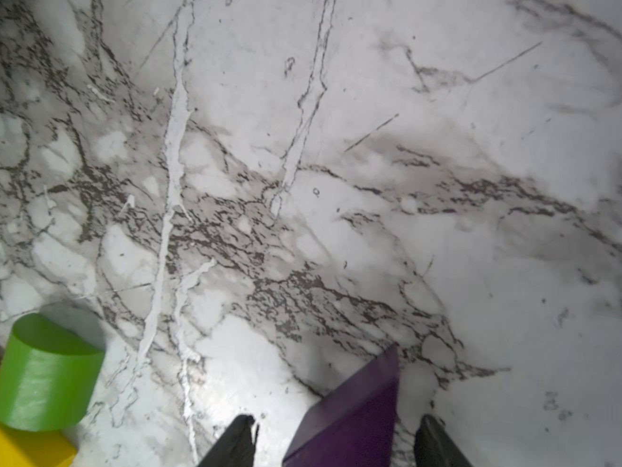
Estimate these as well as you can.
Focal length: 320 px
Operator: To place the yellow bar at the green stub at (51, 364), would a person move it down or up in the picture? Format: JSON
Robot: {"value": "up"}
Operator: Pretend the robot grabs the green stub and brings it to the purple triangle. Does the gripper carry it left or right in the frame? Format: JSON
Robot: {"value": "right"}
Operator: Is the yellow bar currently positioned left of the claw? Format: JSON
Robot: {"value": true}
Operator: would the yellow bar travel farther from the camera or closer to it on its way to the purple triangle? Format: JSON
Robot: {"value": "closer"}
